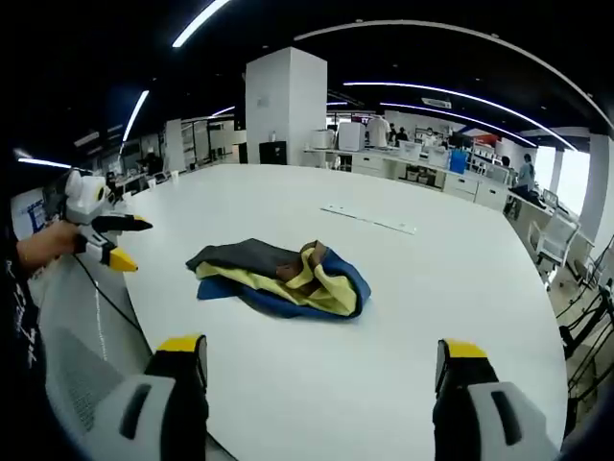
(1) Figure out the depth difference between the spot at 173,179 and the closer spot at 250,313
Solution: Depth difference is 99.5 centimetres.
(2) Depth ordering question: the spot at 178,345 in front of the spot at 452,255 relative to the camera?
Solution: yep
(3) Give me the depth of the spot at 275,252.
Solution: I'd say 36.1 centimetres.
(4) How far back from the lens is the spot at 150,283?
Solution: Close to 31.1 centimetres.
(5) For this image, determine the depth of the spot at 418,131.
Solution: 487.7 centimetres.
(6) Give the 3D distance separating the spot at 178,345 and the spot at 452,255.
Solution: Best guess: 52.0 centimetres.
